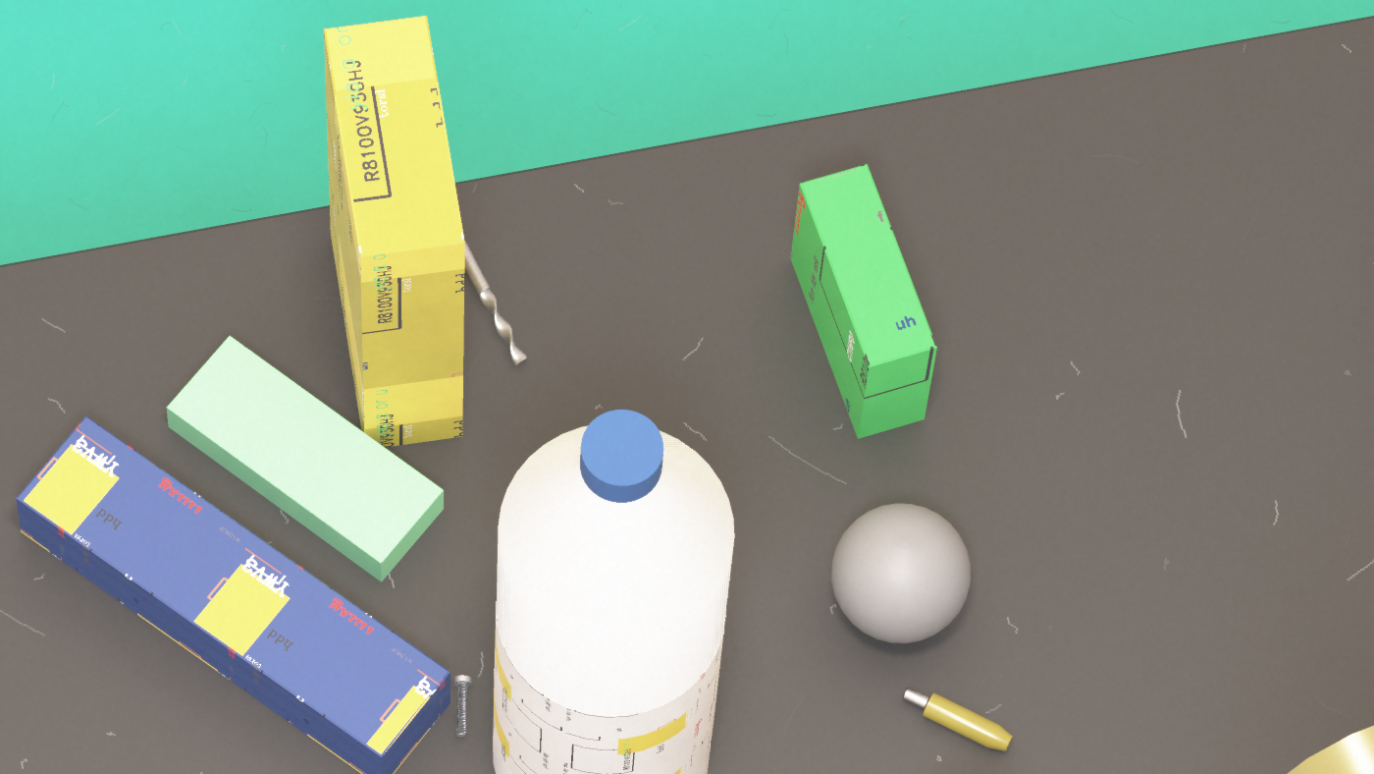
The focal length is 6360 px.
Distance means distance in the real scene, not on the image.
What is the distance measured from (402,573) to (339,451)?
0.185 feet

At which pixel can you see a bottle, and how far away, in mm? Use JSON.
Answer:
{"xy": [610, 604], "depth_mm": 2338}

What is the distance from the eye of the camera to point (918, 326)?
2.579m

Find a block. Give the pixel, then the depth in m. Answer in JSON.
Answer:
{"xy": [305, 458], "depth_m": 2.604}

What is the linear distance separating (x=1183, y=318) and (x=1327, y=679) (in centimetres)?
17.0

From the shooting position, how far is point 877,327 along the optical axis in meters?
2.578

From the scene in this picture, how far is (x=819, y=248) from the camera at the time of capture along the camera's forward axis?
8.540ft

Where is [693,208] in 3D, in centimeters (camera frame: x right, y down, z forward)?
(0.3, -7.5, 267.9)

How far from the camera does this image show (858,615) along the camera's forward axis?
2571 mm

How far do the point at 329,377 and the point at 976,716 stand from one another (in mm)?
305

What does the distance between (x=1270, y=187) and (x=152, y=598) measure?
1.671ft

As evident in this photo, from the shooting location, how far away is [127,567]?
2.564 meters

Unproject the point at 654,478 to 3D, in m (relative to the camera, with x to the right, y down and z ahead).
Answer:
(-0.012, 0.033, 2.298)

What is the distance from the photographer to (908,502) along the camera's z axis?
2629mm

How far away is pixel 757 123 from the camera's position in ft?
11.312

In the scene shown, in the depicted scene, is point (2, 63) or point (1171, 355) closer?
point (1171, 355)

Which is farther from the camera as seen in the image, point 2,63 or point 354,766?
point 2,63

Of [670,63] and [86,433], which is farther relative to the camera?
[670,63]

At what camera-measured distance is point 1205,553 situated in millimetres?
2624
